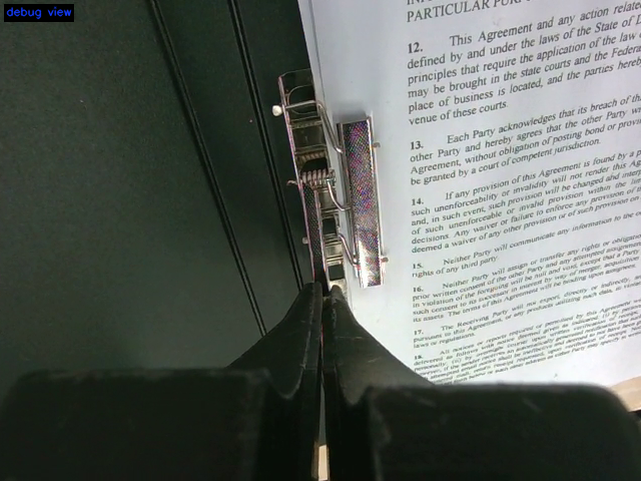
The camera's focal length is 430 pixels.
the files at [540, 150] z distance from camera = 155 mm
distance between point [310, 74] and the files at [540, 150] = 88 mm
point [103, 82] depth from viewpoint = 121 mm
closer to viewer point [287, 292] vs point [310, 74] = point [310, 74]
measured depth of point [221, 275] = 166 mm
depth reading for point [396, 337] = 197 mm
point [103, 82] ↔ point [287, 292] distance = 97 mm
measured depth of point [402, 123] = 139 mm
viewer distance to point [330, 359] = 85 mm
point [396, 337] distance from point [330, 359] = 118 mm
